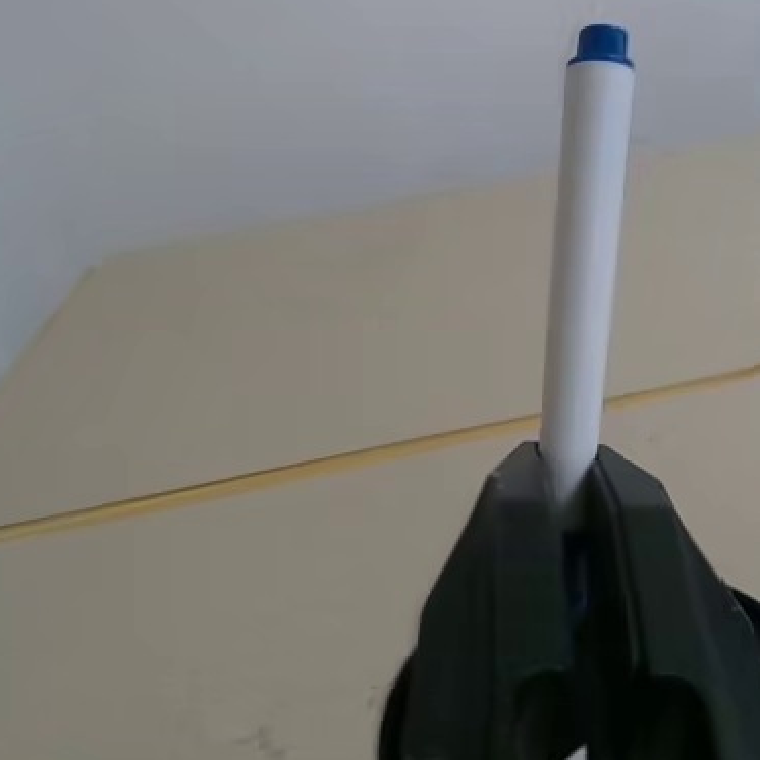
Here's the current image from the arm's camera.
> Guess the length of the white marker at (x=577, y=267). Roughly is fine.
7cm
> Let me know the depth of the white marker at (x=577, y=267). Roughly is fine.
11cm
